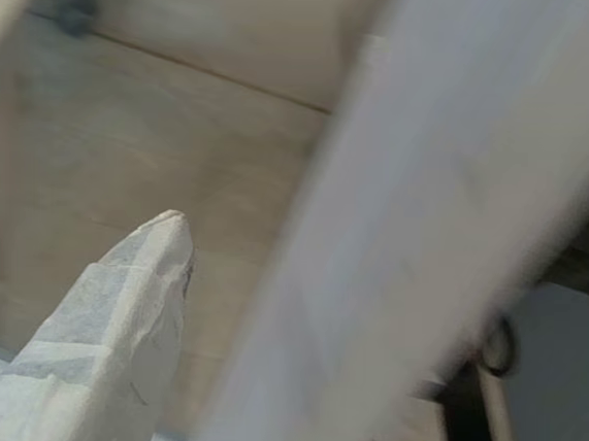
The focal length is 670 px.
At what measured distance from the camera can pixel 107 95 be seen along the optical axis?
2040mm

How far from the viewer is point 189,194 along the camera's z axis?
6.176ft

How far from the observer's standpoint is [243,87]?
1.73 metres

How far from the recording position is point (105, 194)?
182.5 cm

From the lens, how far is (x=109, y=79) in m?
2.08
